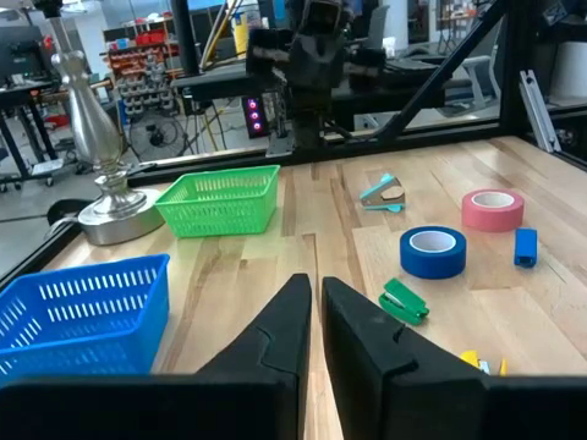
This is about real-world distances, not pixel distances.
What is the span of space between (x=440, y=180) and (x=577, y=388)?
23.89 inches

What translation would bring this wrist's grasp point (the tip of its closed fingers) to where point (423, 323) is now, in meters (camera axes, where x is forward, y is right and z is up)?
(0.210, 0.098, -0.062)

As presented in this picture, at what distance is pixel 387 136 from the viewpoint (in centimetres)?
77.7

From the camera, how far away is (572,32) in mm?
720

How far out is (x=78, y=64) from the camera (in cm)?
52.1

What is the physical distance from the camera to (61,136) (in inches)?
158.00

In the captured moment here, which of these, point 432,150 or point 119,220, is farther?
point 432,150

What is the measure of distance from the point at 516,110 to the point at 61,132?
4391 mm

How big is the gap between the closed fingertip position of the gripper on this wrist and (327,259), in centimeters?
31.9

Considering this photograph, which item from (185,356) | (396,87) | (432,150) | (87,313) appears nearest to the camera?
(185,356)

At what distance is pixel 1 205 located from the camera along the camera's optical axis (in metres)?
3.25

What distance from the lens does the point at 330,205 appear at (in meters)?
0.57

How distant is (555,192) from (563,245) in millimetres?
152

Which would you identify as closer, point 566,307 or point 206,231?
point 566,307

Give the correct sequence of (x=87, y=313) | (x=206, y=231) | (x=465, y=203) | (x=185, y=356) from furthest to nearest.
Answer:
(x=206, y=231)
(x=465, y=203)
(x=87, y=313)
(x=185, y=356)

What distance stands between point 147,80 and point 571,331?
349.6cm

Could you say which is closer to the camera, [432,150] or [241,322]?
[241,322]

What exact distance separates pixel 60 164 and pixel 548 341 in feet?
13.71

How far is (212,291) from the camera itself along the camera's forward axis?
1.330ft

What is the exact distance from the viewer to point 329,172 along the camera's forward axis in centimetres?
70.3

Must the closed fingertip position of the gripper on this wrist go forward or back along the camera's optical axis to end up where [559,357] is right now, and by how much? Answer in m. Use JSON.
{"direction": "forward", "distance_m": 0.160}

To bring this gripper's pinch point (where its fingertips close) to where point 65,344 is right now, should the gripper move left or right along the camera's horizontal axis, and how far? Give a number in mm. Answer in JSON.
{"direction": "left", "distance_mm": 166}

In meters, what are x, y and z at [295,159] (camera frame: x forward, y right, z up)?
(0.778, 0.003, 0.118)

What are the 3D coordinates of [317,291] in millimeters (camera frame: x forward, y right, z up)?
(377, 22, -68)

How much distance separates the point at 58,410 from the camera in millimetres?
35

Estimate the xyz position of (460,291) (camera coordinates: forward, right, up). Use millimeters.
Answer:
(350, 146, -63)

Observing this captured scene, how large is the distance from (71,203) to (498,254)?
62.8 cm
